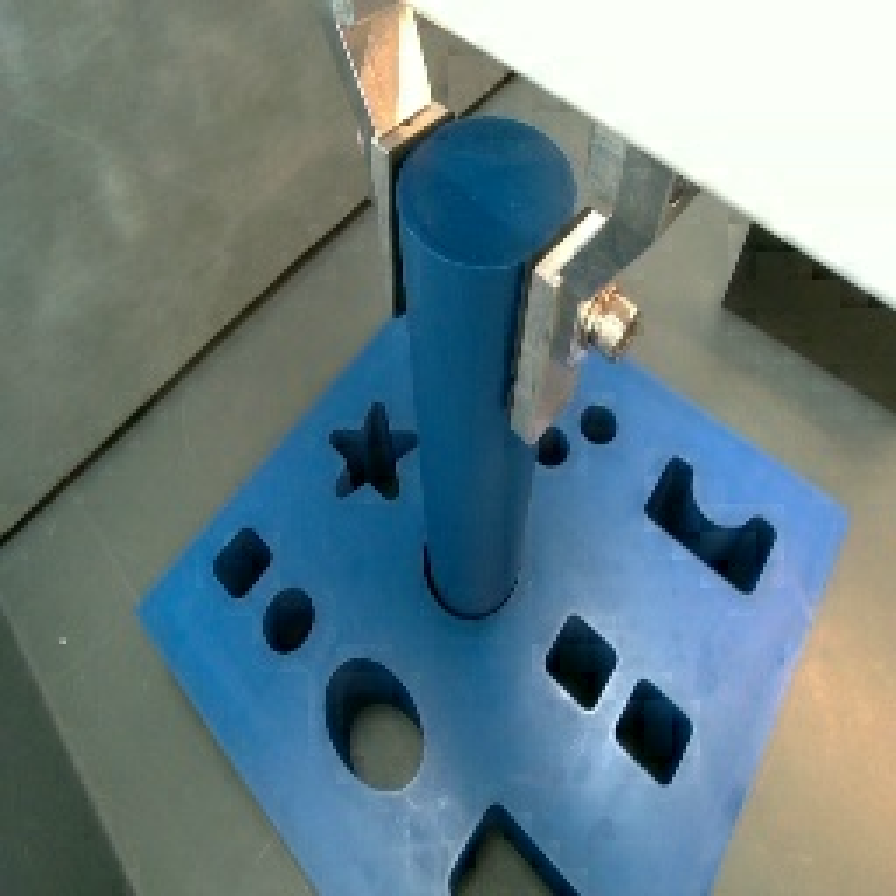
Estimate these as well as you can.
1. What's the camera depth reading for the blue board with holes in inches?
Approximately 8.2 inches.
